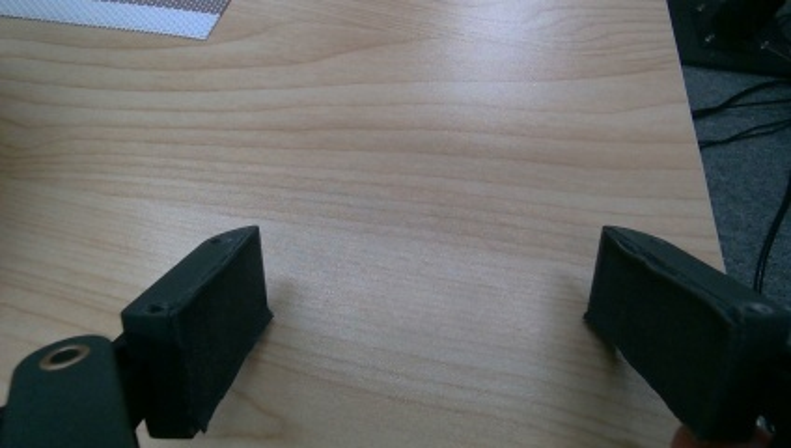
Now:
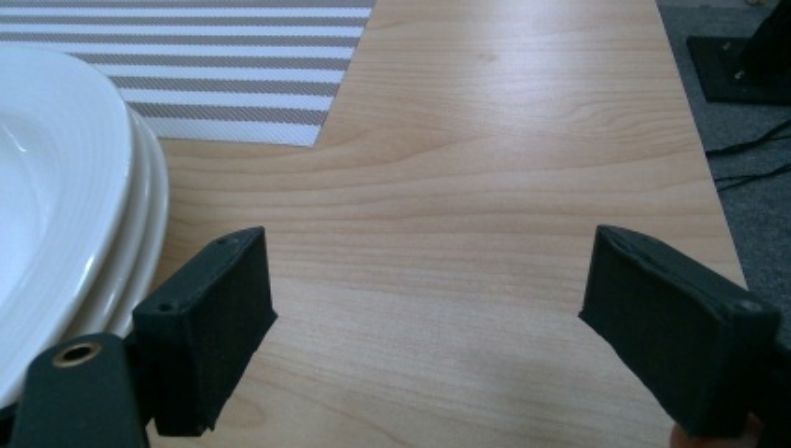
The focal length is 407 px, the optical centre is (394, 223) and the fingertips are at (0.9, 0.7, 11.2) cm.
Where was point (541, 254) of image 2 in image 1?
[477, 181]
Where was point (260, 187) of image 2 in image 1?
[128, 85]
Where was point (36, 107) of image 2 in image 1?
out of view
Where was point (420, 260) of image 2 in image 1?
[322, 182]
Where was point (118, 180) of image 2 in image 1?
out of view
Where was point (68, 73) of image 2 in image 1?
out of view
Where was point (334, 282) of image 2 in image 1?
[209, 206]
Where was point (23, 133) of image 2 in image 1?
out of view
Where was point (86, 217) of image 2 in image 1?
out of view
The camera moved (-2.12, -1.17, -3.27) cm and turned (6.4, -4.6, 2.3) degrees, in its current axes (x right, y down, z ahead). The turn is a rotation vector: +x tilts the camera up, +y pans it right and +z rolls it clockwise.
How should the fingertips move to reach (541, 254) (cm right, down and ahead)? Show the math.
Match in image 1: (477, 181)
Lens distortion: small
Without the rotation = (477, 181) rotated by (-6.4, 4.6, -2.3) degrees = (510, 222)
Shift in y = 222 - 254 = -32 px
Pixels from centre = 222 - 223 = -1 px
Depth = (focal length * move down - pixels from centre * move ahead) / shift = (407 * (-1.17) - (-1) * (-3.27)) / (-32) = (-476.19 - 3.27) / (-32) = -479.46 / (-32) = 15.0 cm
Right of the camera = (x - centre x) * depth / focal length = (541 - 394) * 15.0 / 407 = 5.4 cm
Down from the camera = (y - centre y) * depth / focal length = (254 - 223) * 15.0 / 407 = 1.1 cm
From the fingertips = (right, down, depth) - fingertips = (5.4, 1.1, 15.0) - (0.9, 0.7, 11.2) = (4.5, 0.4, 3.8) cm
Between the fingers? no
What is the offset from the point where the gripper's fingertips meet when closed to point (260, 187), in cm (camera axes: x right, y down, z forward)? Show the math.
Match in image 1: (128, 85)
Lens distortion: small
Without the rotation = (128, 85) rotated by (-6.4, 4.6, -2.3) degrees = (175, 148)
Shift in x = 175 - 260 = -85 px
Pixels from centre = 175 - 394 = -219 px
Depth = (focal length * move right - pixels from centre * move ahead) / shift = (407 * (-2.12) - (-219) * (-3.27)) / (-85) = (-862.84 - 716.13) / (-85) = -1578.97 / (-85) = 18.6 cm
Right of the camera = (x - centre x) * depth / focal length = (260 - 394) * 18.6 / 407 = -6.1 cm
Down from the camera = (y - centre y) * depth / focal length = (187 - 223) * 18.6 / 407 = -1.6 cm
From the fingertips = (right, down, depth) - fingertips = (-6.1, -1.6, 18.6) - (0.9, 0.7, 11.2) = (-7.0, -2.3, 7.4) cm
Between the fingers? no
